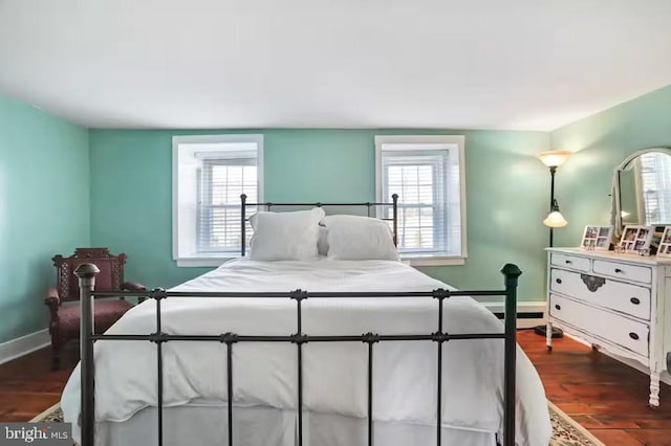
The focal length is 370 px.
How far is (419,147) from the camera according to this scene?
397 centimetres

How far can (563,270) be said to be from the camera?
307 cm

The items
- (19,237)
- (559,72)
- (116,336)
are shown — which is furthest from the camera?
(19,237)

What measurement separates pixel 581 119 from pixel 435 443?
339 centimetres

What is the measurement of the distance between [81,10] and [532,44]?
2.28 metres

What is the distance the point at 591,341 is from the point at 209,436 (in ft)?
8.84

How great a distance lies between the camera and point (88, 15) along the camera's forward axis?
1.73 m

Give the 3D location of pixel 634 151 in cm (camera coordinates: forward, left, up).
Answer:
(291, -237, 57)

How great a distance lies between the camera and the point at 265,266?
2.64 m

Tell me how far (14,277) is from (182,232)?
1.38m

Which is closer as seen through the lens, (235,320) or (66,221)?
(235,320)

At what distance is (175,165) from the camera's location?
380cm

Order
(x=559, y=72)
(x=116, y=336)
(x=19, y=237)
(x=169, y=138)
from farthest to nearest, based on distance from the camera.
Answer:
1. (x=169, y=138)
2. (x=19, y=237)
3. (x=559, y=72)
4. (x=116, y=336)

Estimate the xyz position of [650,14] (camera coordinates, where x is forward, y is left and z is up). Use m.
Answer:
(1.74, -1.49, 0.99)

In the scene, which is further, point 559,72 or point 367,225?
point 367,225

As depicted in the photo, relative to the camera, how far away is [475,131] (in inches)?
155

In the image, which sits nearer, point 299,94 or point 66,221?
point 299,94

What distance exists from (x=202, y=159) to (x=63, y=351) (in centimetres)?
218

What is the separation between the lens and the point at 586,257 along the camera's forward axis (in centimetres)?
280

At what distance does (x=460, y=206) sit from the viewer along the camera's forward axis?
3.88 m

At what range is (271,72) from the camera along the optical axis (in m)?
2.40

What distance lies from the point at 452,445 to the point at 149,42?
7.89 feet

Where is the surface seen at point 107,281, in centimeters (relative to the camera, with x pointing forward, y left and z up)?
(327, 202, -52)
